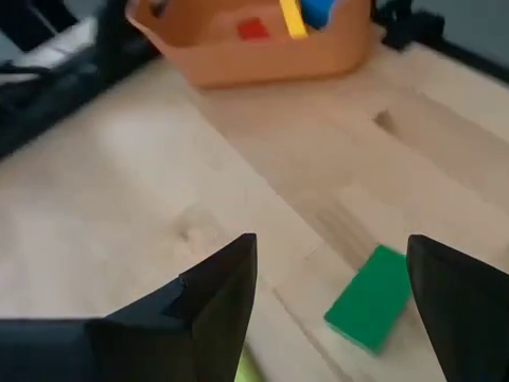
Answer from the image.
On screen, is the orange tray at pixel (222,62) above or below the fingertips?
Above
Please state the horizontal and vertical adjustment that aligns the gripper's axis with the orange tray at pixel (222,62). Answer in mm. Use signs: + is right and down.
[-82, -62]
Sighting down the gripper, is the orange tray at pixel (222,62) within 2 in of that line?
No
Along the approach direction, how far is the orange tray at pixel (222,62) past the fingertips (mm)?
221
